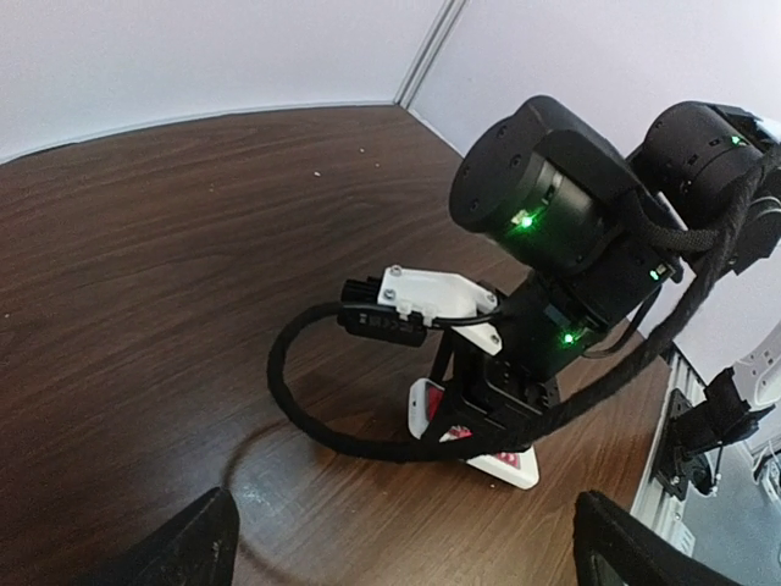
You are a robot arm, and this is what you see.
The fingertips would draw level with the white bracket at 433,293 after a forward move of 15.3cm.
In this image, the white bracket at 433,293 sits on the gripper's right.
